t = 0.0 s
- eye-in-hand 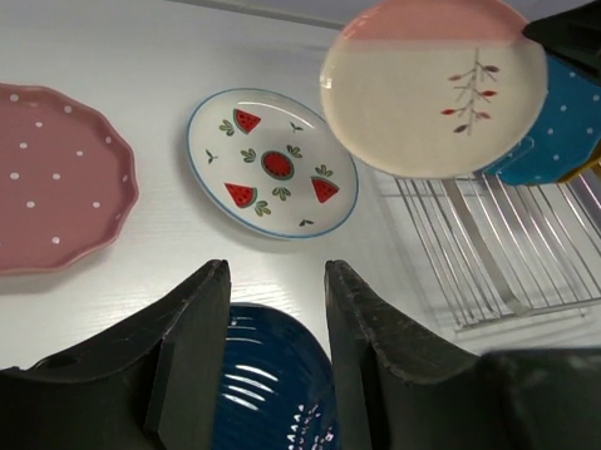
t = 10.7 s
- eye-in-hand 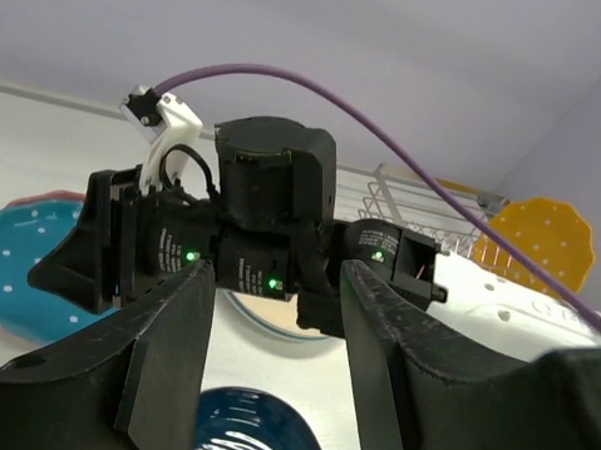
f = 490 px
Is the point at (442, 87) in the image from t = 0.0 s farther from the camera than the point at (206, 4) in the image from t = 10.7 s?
No
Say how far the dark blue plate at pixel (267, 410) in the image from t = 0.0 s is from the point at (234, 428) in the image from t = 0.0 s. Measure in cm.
3.1
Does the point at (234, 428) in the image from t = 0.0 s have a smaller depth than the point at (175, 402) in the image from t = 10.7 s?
No
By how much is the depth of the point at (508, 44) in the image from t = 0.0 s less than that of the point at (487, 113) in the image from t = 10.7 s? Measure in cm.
48.6
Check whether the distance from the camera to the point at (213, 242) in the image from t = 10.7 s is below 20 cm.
No
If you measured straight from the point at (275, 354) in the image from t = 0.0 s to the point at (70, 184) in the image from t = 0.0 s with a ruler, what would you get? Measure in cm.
23.0
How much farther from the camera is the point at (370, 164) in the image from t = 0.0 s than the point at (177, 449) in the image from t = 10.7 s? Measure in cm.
34.3
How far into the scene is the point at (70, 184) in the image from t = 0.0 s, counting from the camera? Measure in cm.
42.4
